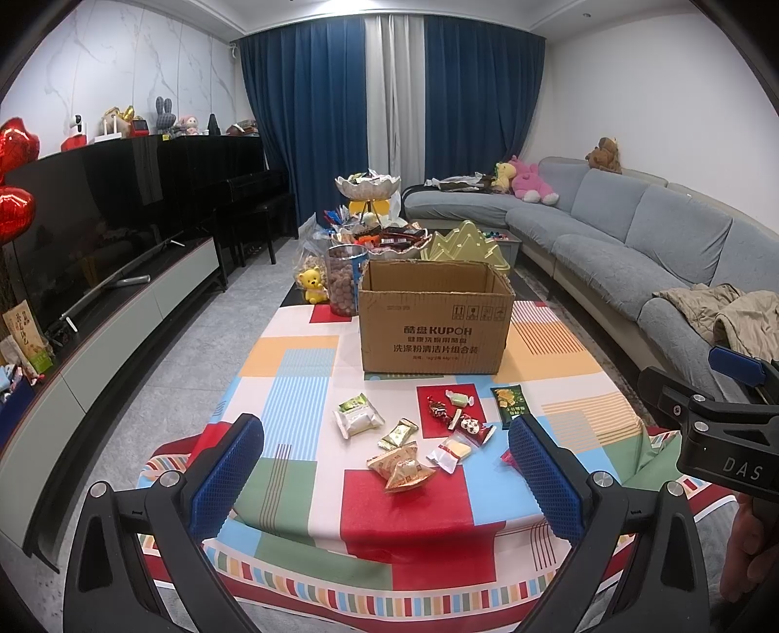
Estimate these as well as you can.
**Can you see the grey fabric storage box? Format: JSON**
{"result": false}

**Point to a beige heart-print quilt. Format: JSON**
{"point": null}

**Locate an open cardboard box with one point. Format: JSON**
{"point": [436, 322]}

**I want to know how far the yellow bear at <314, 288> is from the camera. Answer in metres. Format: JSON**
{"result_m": 0.716}

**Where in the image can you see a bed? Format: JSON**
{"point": null}

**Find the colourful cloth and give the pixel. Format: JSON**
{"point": [302, 370]}

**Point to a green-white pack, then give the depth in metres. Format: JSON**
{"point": [358, 415], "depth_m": 0.395}

